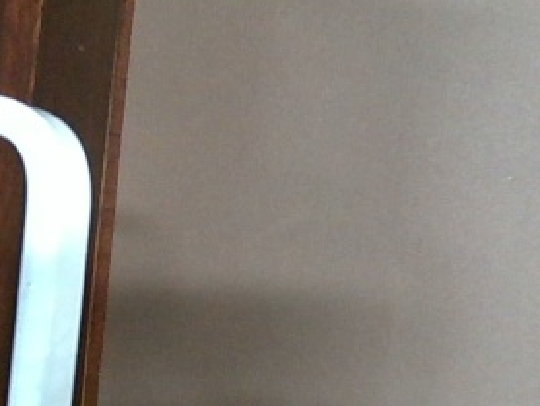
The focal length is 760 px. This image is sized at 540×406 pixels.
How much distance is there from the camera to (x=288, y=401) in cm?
28.0

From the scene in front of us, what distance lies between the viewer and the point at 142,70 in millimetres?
306

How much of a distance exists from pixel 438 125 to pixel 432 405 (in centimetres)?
10.0

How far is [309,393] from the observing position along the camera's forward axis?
27.8 cm

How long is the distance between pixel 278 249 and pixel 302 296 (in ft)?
0.064

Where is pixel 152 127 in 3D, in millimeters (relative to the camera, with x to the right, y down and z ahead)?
(-47, -30, 303)

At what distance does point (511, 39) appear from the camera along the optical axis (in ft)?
0.870

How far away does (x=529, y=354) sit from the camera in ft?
0.843

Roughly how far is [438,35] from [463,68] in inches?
0.60

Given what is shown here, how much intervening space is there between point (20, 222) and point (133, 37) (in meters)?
0.158

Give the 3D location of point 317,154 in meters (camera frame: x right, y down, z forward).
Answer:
(0.018, -0.018, 0.283)

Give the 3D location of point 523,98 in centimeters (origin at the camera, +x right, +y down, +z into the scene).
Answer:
(8.8, -3.6, 26.3)

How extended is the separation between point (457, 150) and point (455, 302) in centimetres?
5.4

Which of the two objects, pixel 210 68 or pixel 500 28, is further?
pixel 210 68

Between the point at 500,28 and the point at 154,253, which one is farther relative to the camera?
the point at 154,253

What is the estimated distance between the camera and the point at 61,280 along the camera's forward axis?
134mm

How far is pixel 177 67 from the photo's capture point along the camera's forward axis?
0.301 m

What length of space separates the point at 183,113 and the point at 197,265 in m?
0.060

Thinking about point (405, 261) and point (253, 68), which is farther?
point (253, 68)

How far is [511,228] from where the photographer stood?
0.858 ft

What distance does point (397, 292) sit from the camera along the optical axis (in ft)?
0.890
